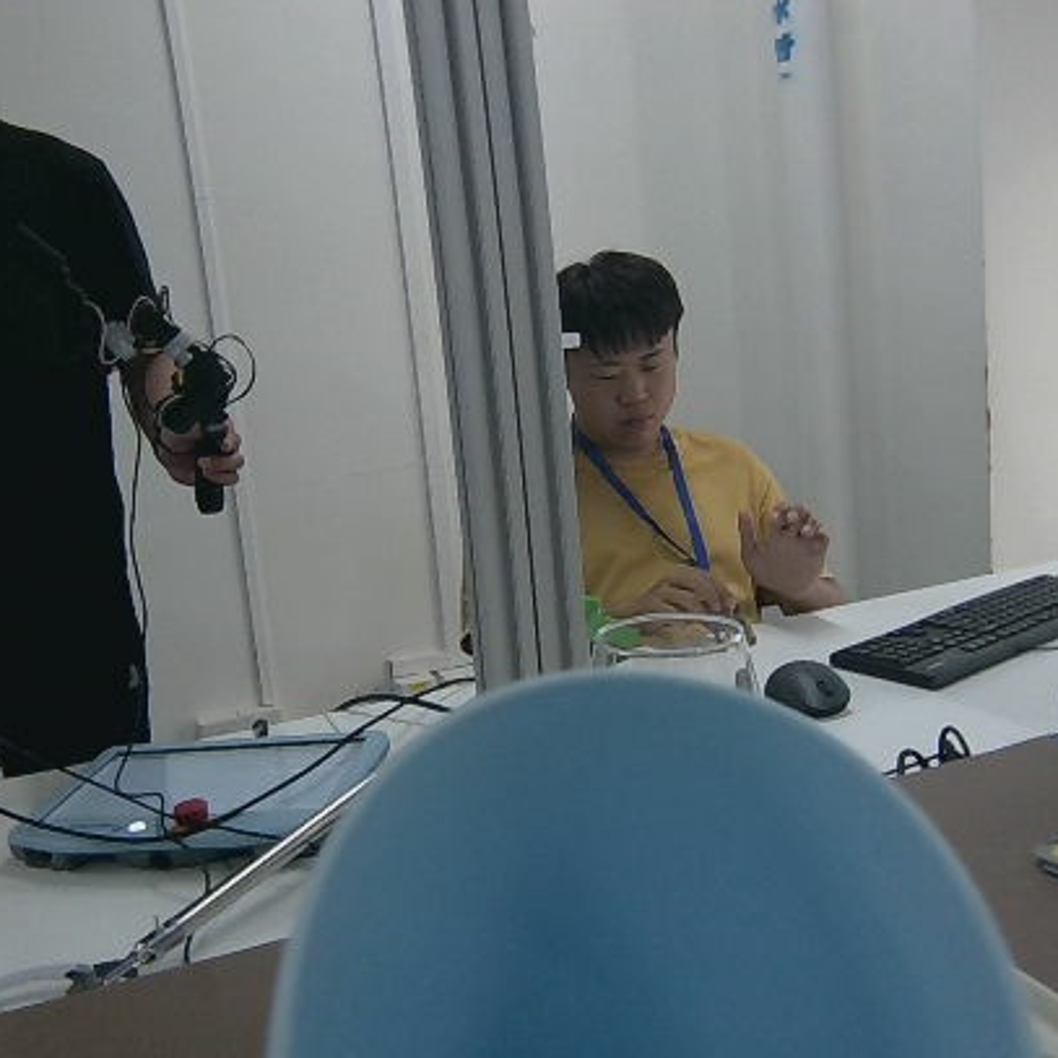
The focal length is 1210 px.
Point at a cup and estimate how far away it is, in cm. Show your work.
Position in the image: (687, 645)
Endpoints: (598, 631), (749, 656)
Apparent size = √((749 − 598)² + (656 − 631)²) = 153 px
Real size ≈ 6.3 cm
Distance from the camera = focal length × real size ÷ apparent size = 1210 × 6.3 ÷ 153 = 49.8 cm
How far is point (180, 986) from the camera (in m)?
0.631
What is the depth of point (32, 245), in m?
1.139
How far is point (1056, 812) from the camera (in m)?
0.742
